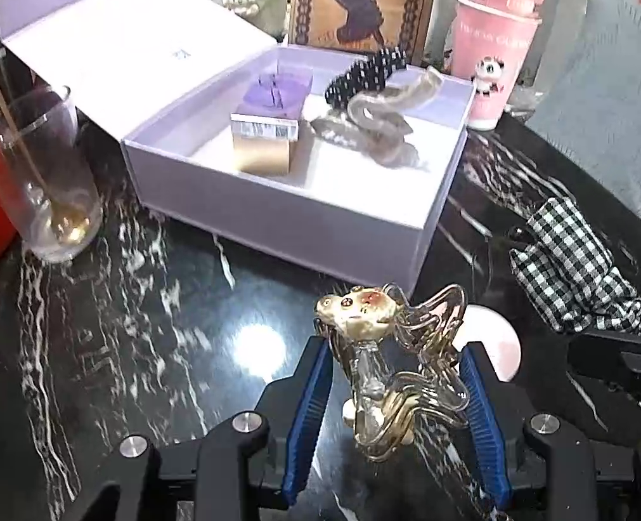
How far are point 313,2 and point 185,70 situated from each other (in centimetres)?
15.7

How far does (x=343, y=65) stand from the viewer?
366mm

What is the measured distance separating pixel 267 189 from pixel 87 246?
163 millimetres

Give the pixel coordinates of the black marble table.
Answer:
[141,327]

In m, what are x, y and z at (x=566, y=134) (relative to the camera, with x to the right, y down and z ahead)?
(0.547, -0.288, 0.719)

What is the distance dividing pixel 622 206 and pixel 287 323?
13.09 inches

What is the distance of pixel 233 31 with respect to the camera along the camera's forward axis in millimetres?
356

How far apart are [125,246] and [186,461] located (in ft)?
0.74

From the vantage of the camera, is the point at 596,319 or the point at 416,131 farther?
the point at 416,131

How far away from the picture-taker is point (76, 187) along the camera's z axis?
238 mm

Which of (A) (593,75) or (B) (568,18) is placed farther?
(B) (568,18)

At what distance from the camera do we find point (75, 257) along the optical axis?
0.843ft

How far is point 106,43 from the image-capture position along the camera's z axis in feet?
0.93

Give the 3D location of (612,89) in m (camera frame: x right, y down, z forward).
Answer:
(0.624, -0.381, 0.612)

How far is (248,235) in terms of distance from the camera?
25.5 centimetres

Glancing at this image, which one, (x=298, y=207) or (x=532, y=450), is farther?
(x=298, y=207)

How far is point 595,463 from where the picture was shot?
55mm

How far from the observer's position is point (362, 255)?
221mm
